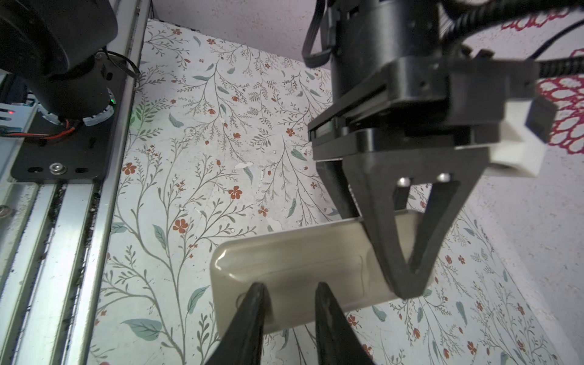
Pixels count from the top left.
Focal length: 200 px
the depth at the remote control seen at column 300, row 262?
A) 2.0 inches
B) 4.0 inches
B

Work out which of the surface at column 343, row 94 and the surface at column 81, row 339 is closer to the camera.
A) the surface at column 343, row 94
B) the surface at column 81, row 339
A

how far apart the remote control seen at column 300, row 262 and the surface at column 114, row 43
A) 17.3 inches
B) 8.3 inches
A

